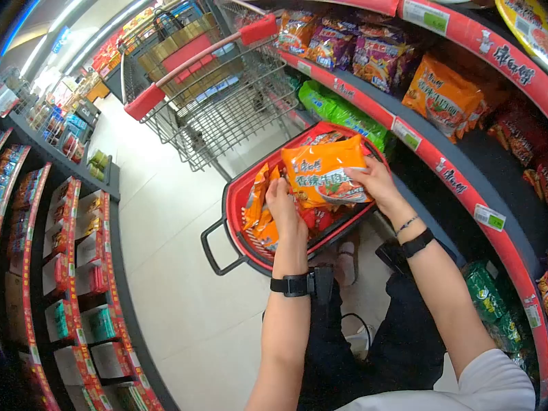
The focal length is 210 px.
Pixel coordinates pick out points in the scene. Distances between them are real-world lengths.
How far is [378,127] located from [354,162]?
0.278m

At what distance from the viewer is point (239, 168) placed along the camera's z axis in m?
1.086

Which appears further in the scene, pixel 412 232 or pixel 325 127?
pixel 325 127

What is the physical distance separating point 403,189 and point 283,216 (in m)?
0.534

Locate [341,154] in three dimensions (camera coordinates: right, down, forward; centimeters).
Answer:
(12.6, -9.6, 37.3)

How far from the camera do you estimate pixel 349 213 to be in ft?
1.853

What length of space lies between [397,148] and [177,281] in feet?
3.646

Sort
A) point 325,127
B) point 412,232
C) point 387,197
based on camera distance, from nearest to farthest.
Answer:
point 412,232 → point 387,197 → point 325,127

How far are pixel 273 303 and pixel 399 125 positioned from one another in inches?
18.26

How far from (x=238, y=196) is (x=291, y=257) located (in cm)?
35.3

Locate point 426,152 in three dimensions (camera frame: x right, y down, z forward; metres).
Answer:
(0.330, -0.118, 0.362)

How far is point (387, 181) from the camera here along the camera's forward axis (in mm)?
329

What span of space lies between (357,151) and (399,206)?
12.8 centimetres

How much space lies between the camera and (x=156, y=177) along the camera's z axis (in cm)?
142.6

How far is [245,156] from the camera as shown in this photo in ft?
3.625

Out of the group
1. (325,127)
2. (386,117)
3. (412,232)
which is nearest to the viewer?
(412,232)

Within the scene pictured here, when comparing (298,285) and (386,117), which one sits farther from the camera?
(386,117)

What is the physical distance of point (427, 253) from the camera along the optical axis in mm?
259

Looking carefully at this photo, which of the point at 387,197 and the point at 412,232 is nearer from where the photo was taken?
the point at 412,232

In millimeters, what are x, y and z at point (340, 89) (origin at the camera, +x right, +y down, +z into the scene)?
(185, -331, 511)

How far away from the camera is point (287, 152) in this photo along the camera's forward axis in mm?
425

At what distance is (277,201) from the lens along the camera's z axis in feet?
1.201

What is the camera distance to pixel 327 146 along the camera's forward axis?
38.2 cm
